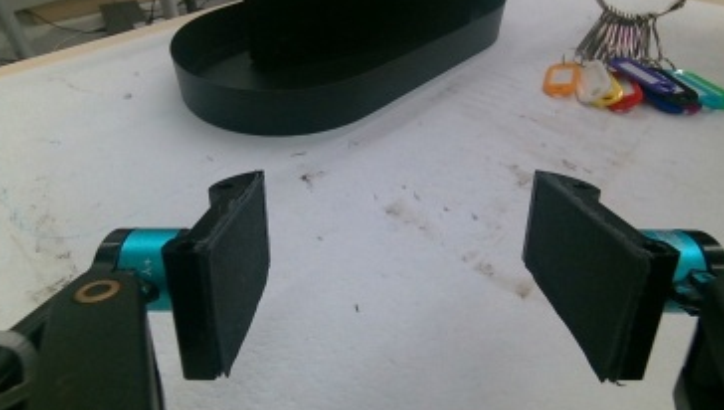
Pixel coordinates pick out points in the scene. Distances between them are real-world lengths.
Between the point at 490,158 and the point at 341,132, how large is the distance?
0.293ft

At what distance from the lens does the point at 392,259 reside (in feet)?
0.63

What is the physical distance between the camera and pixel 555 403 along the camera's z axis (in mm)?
147

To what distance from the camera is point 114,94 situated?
0.971 ft

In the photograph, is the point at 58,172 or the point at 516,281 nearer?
the point at 516,281

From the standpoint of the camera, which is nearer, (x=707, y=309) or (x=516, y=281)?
(x=707, y=309)

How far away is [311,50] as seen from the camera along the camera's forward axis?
322 millimetres

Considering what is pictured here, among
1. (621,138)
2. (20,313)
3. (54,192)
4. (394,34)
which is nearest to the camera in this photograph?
(20,313)

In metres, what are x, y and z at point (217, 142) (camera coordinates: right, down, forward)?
(-0.085, -0.037, 0.255)

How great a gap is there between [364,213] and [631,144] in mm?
172

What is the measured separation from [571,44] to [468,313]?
0.30 m

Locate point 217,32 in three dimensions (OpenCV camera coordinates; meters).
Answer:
(-0.112, -0.134, 0.331)

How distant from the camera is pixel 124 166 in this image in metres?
0.24

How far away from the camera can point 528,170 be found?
9.36 inches

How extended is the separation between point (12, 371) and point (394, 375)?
4.59 inches

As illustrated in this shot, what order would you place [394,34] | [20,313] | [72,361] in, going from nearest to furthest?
1. [72,361]
2. [20,313]
3. [394,34]

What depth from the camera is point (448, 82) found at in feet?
1.02

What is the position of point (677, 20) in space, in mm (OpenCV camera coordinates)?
(302, -176, 408)

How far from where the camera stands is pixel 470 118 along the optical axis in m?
0.28

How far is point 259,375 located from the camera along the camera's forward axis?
6.01 inches

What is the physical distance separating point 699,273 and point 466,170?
164 mm

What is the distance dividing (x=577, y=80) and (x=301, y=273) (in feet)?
0.79

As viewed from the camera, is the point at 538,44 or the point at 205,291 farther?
the point at 538,44
